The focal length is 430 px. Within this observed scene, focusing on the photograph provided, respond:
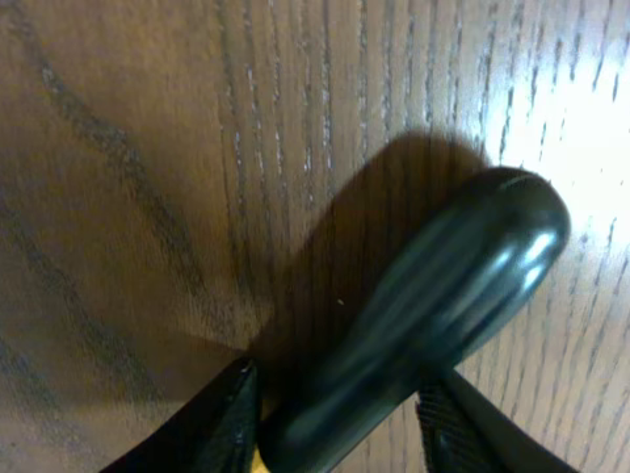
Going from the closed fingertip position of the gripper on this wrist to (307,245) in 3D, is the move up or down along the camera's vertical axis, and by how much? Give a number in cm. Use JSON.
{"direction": "up", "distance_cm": 3.3}

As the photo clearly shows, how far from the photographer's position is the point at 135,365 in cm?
9.3

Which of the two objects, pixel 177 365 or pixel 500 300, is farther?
pixel 177 365

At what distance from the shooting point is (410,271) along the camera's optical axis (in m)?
0.08

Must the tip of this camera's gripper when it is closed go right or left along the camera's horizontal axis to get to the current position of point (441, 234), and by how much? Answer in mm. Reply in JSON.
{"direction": "right", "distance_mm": 18}

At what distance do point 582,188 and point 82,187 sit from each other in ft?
0.31

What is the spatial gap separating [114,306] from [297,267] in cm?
3.7

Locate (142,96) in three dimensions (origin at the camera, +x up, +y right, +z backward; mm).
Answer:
(22, -28, -69)

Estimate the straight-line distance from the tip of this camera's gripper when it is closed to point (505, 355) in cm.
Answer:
4.3

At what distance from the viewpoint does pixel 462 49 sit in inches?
2.71

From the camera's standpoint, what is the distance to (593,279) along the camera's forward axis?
92 millimetres

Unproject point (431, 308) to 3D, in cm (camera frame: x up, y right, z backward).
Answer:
(-1.3, 2.1, -7.5)

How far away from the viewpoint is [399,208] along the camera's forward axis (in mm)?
81

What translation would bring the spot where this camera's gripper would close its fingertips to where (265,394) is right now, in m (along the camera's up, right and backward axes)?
(-0.002, -0.015, -0.004)

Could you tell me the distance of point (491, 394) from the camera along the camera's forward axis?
106 millimetres

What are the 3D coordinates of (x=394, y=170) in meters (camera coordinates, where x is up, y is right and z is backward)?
(0.012, 0.015, -0.077)

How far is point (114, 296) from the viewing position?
0.279 ft

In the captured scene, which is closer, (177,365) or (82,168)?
(82,168)

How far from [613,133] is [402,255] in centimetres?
4.6

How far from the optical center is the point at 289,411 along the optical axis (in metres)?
0.09

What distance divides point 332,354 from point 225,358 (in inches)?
0.97

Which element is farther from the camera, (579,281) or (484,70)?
(579,281)

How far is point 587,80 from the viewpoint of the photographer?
2.86 inches

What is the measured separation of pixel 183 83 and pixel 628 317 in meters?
0.11

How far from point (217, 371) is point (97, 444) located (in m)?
0.04
